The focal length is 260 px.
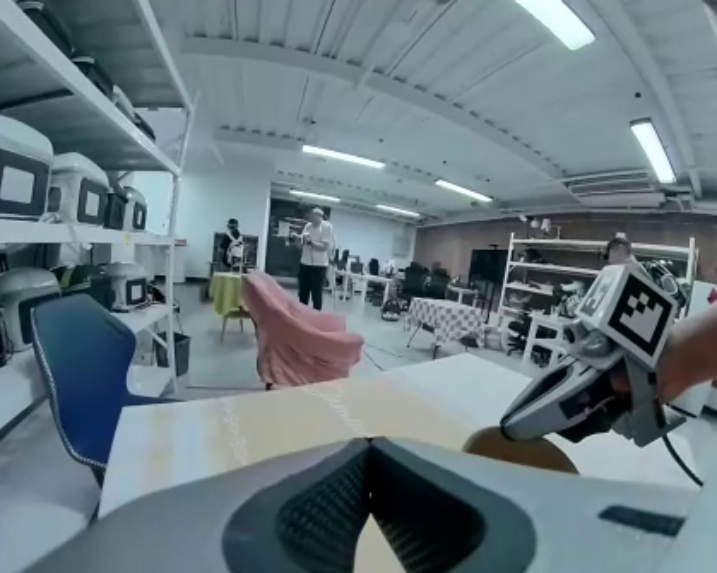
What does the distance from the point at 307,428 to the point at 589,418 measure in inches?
12.87

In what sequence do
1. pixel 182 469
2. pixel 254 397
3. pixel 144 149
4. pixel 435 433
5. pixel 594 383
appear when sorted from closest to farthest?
pixel 594 383 → pixel 182 469 → pixel 435 433 → pixel 254 397 → pixel 144 149

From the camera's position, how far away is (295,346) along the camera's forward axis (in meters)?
1.286

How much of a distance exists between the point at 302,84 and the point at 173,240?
89.83 inches

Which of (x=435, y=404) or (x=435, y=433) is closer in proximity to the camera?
(x=435, y=433)

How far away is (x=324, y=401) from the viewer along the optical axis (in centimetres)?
38.1

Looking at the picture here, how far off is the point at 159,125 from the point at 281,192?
261.6 centimetres

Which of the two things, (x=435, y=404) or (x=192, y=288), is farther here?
(x=192, y=288)

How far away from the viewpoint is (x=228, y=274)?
8.361 feet

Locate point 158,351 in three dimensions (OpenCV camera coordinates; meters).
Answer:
(-1.513, 0.462, 1.630)

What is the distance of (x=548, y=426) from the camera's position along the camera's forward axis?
0.592 feet

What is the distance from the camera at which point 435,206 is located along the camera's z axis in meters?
5.462

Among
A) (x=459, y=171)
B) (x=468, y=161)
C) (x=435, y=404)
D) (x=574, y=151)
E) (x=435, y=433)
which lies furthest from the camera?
(x=459, y=171)

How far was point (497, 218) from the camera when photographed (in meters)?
4.817

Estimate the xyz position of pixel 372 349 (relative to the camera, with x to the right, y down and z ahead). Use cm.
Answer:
(16.4, 75.9, 302.8)

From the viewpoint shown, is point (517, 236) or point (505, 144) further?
point (517, 236)

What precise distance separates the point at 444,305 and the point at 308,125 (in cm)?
310.1

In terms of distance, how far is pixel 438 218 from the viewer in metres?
5.405

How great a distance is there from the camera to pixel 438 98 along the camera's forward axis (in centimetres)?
242.8

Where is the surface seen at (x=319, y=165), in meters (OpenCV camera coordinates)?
(-0.733, -2.287, 4.644)

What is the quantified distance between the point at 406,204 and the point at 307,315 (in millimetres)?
4238

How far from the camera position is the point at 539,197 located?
417.6 centimetres

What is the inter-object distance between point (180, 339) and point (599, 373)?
2290 mm
